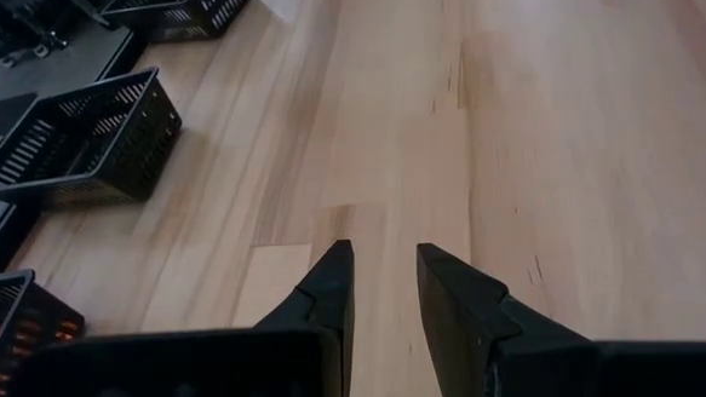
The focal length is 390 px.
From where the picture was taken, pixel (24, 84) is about 3106 millimeters away.
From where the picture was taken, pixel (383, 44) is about 322 millimeters away.
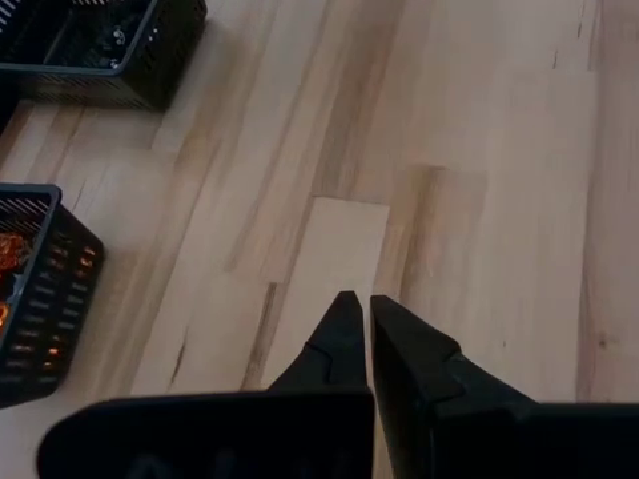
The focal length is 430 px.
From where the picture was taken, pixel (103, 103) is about 298 millimeters away.
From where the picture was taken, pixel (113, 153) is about 291 millimeters away.
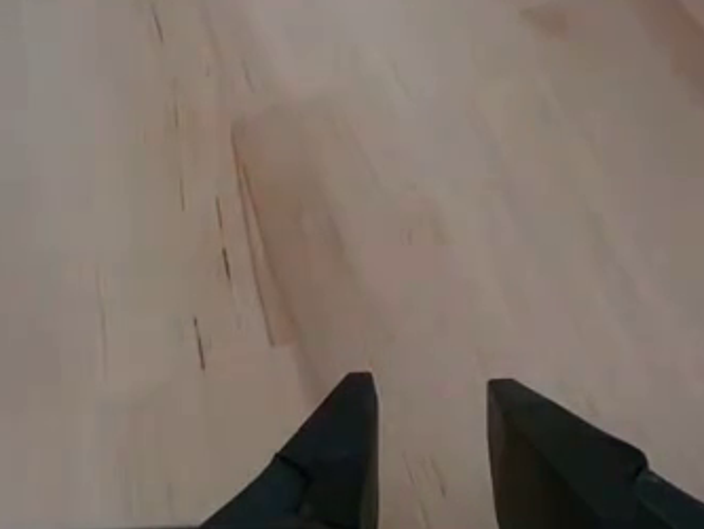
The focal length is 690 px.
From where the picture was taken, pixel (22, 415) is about 163 millimeters away.
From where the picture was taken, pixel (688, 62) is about 190 millimeters away.
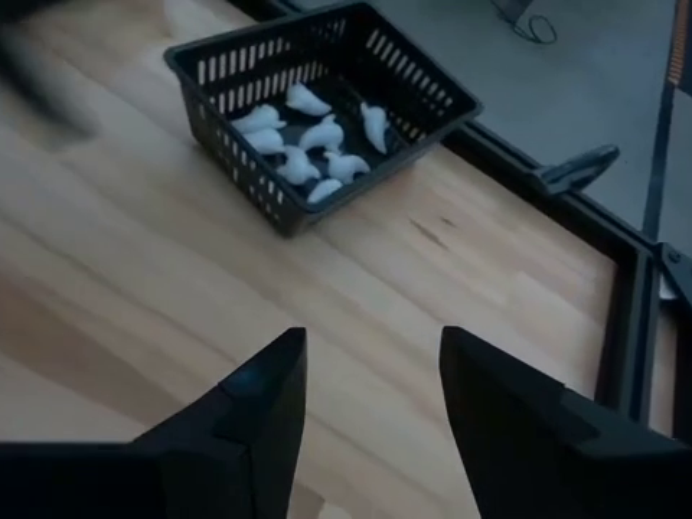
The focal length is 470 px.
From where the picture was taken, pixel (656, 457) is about 44 millimeters away.
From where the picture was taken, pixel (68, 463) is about 35 millimeters away.
